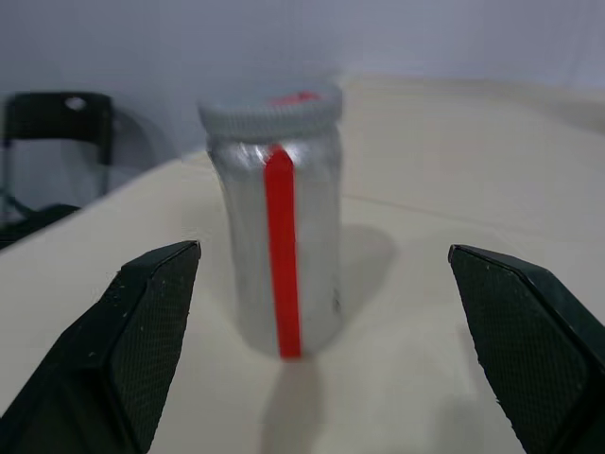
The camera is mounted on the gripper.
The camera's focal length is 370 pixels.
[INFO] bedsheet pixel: No bedsheet in this image
[INFO] jar (x, y): 281,256
[INFO] the spot at 308,152/the spot at 130,281 farther from lens: The spot at 308,152
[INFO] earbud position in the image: Can't see any earbud
